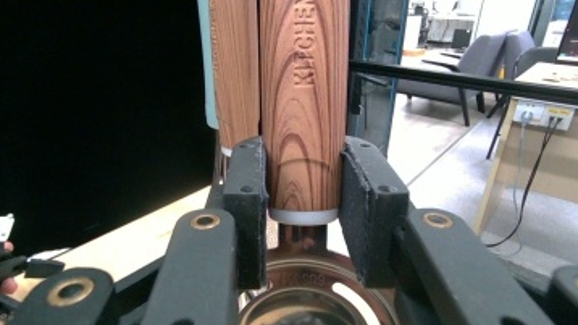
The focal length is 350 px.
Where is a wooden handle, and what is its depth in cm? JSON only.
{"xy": [305, 84], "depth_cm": 8.9}
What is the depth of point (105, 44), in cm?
106.9
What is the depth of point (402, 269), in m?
0.073
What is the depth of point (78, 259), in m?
0.518
